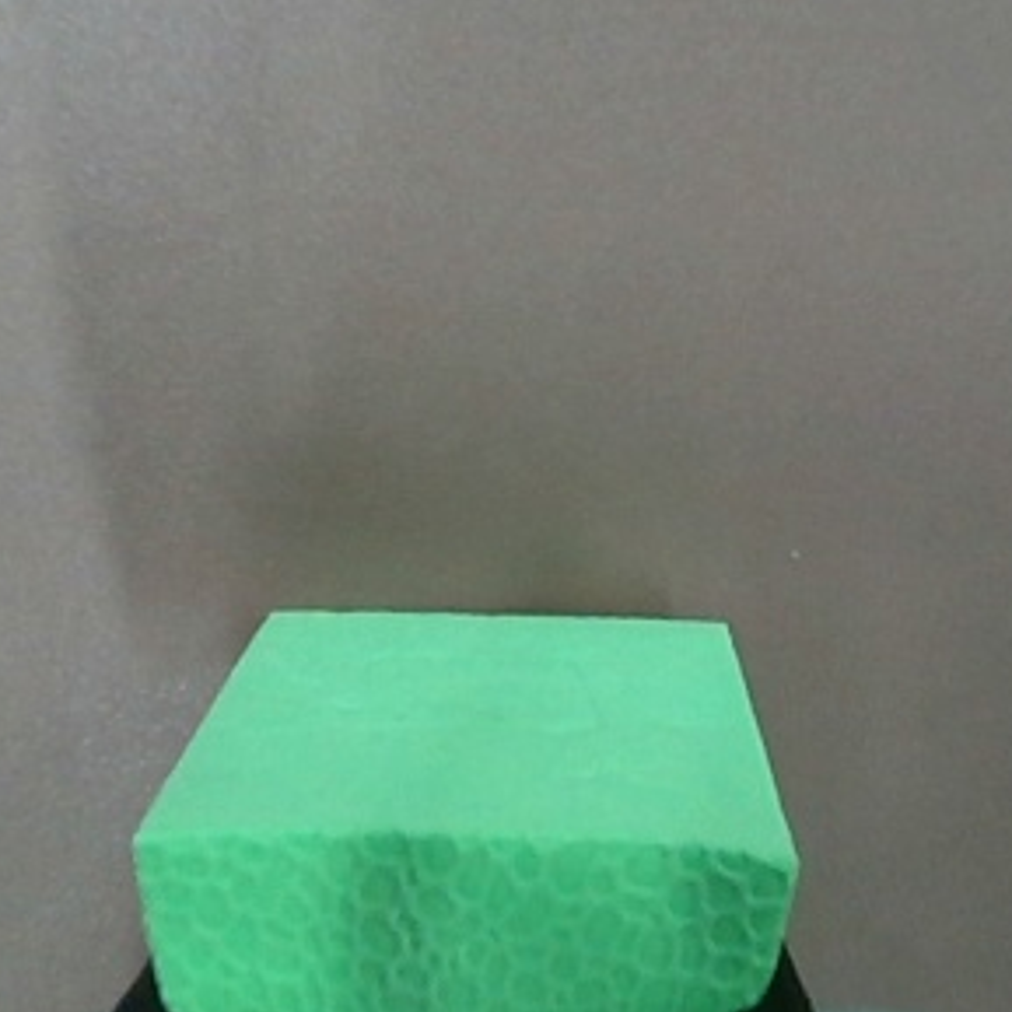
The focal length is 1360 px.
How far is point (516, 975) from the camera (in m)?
0.12
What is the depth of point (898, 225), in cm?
17.3
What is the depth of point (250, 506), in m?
0.17
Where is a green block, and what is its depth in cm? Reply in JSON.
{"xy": [463, 859], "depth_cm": 11.9}
